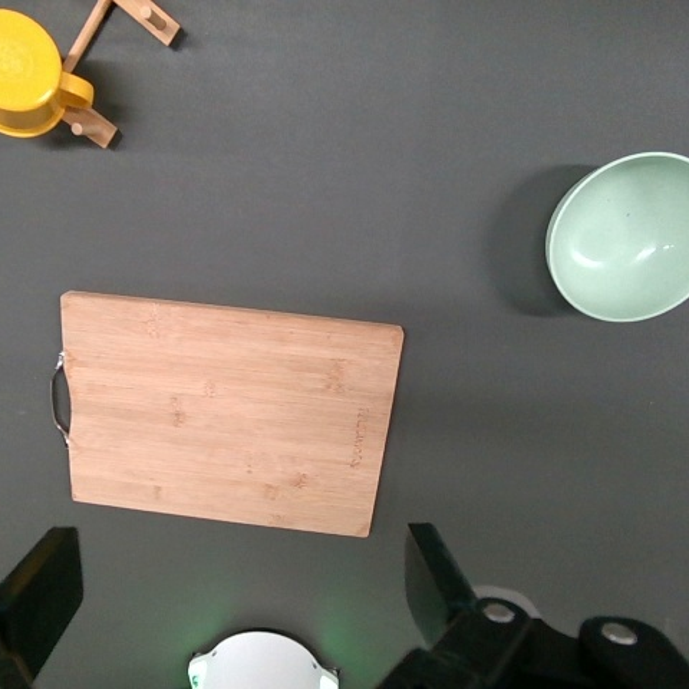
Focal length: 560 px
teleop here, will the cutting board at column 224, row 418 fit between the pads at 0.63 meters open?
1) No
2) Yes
2) Yes
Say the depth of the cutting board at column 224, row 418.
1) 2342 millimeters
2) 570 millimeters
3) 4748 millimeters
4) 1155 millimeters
2) 570 millimeters
